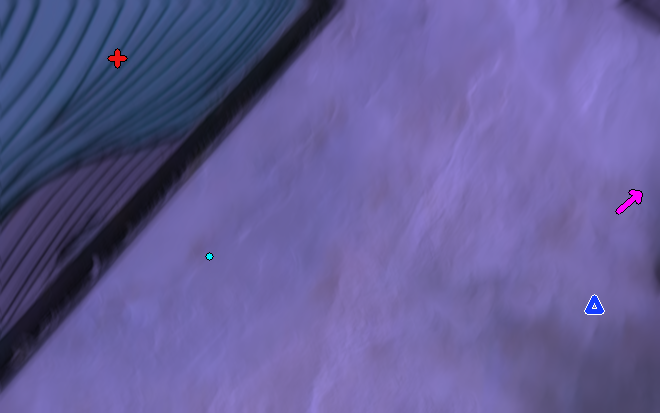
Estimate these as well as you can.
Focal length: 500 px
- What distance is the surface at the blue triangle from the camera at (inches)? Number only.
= 12
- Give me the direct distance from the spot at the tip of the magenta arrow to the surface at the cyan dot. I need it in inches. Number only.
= 12
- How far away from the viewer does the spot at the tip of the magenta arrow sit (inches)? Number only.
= 14
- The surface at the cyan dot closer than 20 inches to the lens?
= Yep
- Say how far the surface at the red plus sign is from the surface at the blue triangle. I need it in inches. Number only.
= 13
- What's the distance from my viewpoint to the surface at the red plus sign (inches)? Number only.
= 13
